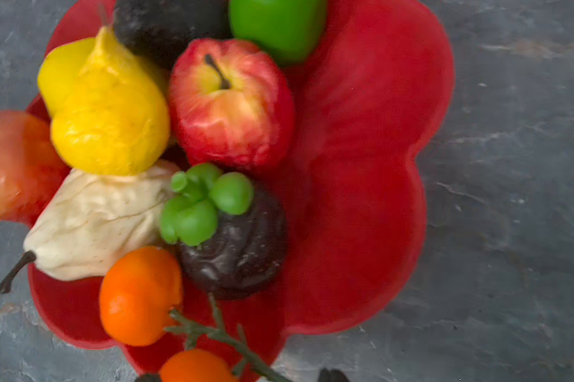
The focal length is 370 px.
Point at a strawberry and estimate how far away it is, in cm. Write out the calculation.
Location: (6, 163)
Edge pixels: (0, 220), (31, 114)
Size in the image = √((31 − 0)² + (220 − 114)²) = 110 px
Real size ≈ 5.7 cm
Depth = focal length × real size / size in the image = 370 × 5.7 / 110 = 19.2 cm
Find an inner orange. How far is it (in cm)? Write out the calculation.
Location: (140, 296)
Edge pixels: (99, 296), (182, 296)
Size in the image = 182 − 99 = 83 px
Real size ≈ 3.7 cm
Depth = focal length × real size / size in the image = 370 × 3.7 / 83 = 16.5 cm
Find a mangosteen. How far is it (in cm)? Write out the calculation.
Location: (240, 243)
Edge pixels: (162, 214), (286, 254)
Size in the image = √((286 − 162)² + (254 − 214)²) = 130 px
Real size ≈ 6.3 cm
Depth = focal length × real size / size in the image = 370 × 6.3 / 130 = 17.9 cm
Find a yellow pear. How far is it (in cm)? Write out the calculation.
Location: (109, 122)
Edge pixels: (85, 171), (146, 67)
Size in the image = √((146 − 85)² + (171 − 67)²) = 121 px
Real size ≈ 5.3 cm
Depth = focal length × real size / size in the image = 370 × 5.3 / 121 = 16.2 cm
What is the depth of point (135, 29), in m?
0.200
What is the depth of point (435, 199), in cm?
19.9
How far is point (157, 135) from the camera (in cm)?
17.1
